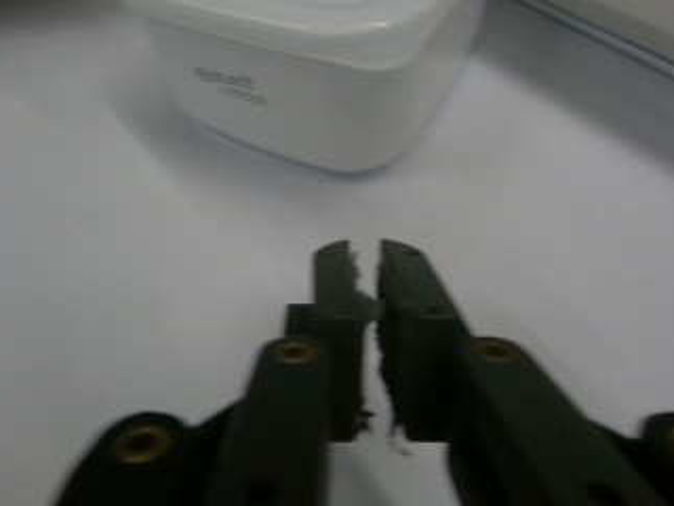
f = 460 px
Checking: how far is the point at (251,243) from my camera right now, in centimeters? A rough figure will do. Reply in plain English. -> From where the picture was taken, the point at (251,243) is about 17 cm away.
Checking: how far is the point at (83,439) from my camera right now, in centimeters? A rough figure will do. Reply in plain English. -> From where the picture was taken, the point at (83,439) is about 13 cm away.
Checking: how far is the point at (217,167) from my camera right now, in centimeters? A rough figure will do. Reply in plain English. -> From where the picture was taken, the point at (217,167) is about 19 cm away.
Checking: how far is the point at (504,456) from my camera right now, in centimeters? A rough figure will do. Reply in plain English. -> From where the picture was taken, the point at (504,456) is about 5 cm away.
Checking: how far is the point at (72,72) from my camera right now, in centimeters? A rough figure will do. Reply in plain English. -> From where the picture was taken, the point at (72,72) is about 22 cm away.
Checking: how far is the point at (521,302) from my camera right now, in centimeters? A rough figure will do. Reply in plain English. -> From where the picture was taken, the point at (521,302) is about 15 cm away.
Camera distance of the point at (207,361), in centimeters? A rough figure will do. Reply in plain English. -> The estimated depth of the point at (207,361) from the camera is 14 cm.
